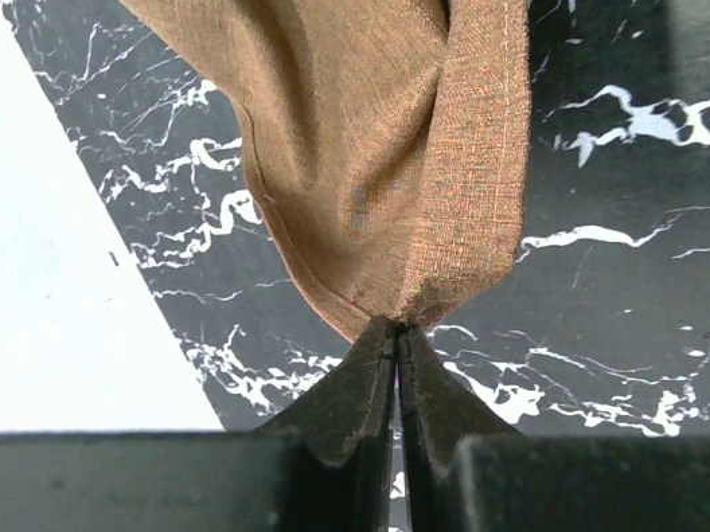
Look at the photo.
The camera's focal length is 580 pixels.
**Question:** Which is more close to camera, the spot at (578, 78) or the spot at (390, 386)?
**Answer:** The spot at (390, 386)

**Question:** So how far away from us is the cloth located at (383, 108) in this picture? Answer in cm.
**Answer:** 19.7 centimetres

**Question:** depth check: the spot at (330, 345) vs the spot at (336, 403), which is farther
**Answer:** The spot at (330, 345)

